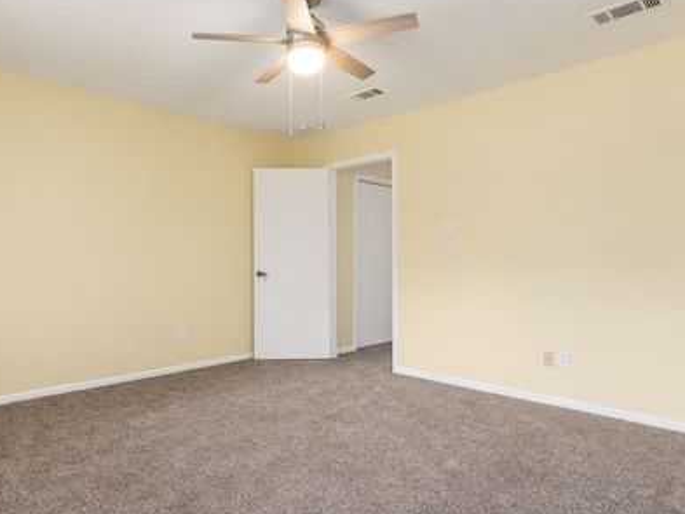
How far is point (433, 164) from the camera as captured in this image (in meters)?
4.30

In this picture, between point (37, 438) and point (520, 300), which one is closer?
point (37, 438)

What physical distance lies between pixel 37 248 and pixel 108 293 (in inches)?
26.4

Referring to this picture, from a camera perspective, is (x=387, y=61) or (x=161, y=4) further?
(x=387, y=61)

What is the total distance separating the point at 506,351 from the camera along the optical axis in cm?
384

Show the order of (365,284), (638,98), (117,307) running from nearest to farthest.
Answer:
1. (638,98)
2. (117,307)
3. (365,284)

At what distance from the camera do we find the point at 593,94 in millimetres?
3433

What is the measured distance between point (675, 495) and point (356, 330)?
3669mm

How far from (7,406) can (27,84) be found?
2.39m

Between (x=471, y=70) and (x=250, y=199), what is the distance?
2.55m

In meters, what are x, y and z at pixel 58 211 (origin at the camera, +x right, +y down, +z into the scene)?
(-2.25, -0.36, 3.58)

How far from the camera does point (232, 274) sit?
191 inches

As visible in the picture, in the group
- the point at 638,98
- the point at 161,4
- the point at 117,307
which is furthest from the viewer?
the point at 117,307

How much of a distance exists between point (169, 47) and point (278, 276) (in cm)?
255

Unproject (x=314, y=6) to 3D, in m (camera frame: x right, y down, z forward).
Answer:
(-0.16, -1.31, 2.49)

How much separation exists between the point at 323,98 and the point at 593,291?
2553mm

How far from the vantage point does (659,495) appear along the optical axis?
7.35 feet

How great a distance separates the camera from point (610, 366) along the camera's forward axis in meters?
3.36

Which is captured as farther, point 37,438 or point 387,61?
point 387,61

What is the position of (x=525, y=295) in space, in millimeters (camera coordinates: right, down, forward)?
(1392, 298, 3757)

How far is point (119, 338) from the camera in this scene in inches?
156

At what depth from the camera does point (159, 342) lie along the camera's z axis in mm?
4235

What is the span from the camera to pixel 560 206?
11.8 ft
